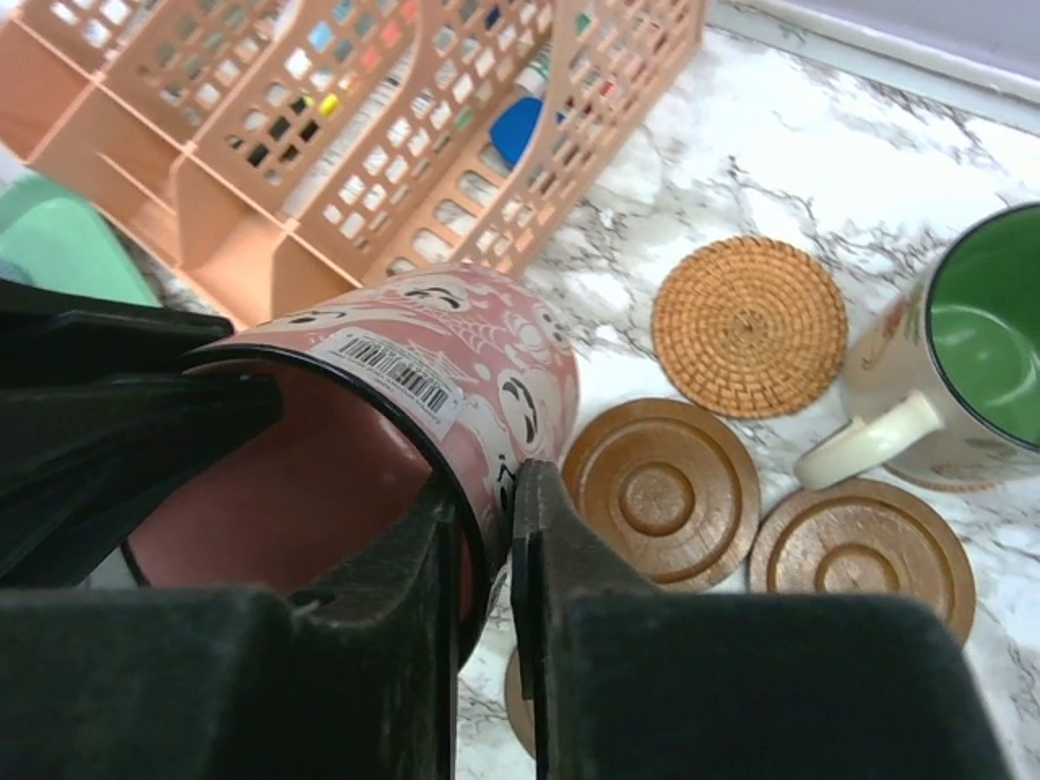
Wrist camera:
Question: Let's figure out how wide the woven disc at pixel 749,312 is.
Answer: 11 cm

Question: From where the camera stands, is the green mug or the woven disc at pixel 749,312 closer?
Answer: The green mug

